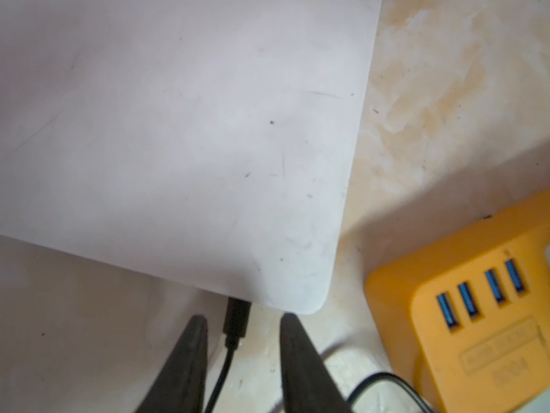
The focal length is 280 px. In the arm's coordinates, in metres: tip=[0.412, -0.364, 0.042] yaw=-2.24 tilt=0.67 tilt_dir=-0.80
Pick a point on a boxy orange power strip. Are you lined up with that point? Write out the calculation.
Boxy orange power strip: at (479, 339)
Where the gripper would land if lowered vertically: (235, 311)
Gap right in the picture ≈ 0.086 m
Gap up in the picture ≈ -0.006 m
Picture right, in the arm's axes = (cos(yaw), sin(yaw)) = (cos(-2.24), sin(-2.24)) = (-0.620, -0.784)
Picture up, in the arm's axes = (-sin(yaw), cos(yaw)) = (0.784, -0.620)
Move = gap right · picture right + gap up · picture up = 0.086 · (-0.620, -0.784) + (-0.006) · (0.784, -0.620) = (-0.058, -0.064) m
Goal = tip + move = (0.412, -0.364) + (-0.058, -0.064) = (0.354, -0.428) m
Length of the move = √((-0.058)² + (-0.064)²) = 0.086 m
Lined up (within 0.02 m)? 0.086 ≥ 0.02, so no
